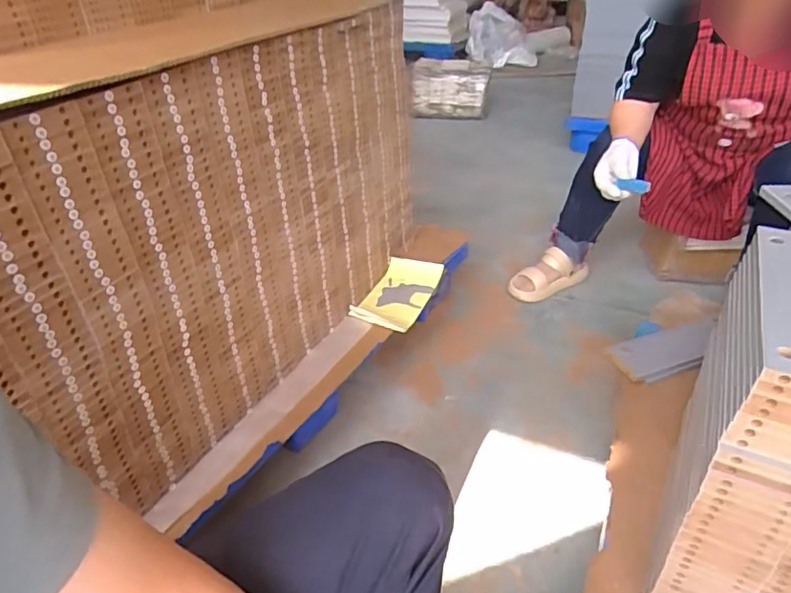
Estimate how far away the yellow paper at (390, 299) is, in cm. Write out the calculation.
Edges: (348, 314), (443, 265)
Real size ≈ 22.5 cm
Apparent size = sqrt((443 - 348)^2 + (314 - 265)^2) = 107 px
Focal length ≈ 560 px
Distance = focal length * real size / apparent size = 560 * 22.5 / 107 = 117.8 cm
